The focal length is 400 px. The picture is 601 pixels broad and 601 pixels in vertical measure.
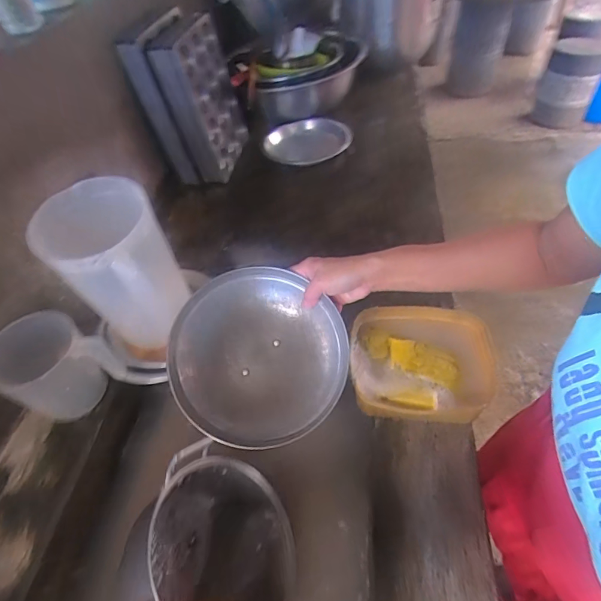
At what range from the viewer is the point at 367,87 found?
1.183 meters

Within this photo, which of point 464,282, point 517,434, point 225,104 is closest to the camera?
point 464,282

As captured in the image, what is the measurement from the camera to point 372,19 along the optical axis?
1.189 metres

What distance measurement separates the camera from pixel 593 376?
26.3 cm

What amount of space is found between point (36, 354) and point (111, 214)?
228mm

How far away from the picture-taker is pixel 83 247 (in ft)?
1.753

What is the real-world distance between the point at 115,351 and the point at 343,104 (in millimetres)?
931

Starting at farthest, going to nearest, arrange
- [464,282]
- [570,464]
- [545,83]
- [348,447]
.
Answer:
1. [545,83]
2. [348,447]
3. [464,282]
4. [570,464]

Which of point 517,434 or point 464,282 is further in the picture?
point 517,434

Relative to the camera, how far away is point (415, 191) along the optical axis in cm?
93.1

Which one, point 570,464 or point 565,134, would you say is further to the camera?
point 565,134

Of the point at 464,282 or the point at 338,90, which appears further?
the point at 338,90

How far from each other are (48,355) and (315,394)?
1.303ft

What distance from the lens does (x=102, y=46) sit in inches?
29.31

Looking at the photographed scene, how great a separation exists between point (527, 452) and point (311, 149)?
915mm

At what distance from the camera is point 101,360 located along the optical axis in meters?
0.576

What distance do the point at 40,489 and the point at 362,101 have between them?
1.196m

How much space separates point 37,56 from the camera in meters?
0.673

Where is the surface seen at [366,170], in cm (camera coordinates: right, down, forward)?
(16.8, -33.1, 102.4)

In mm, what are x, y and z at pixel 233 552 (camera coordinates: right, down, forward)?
(-97, 366, 583)

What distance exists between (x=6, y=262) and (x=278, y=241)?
47.8cm

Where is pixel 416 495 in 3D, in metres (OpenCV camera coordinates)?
(0.151, 0.254, 0.523)

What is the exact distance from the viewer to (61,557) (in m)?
0.576
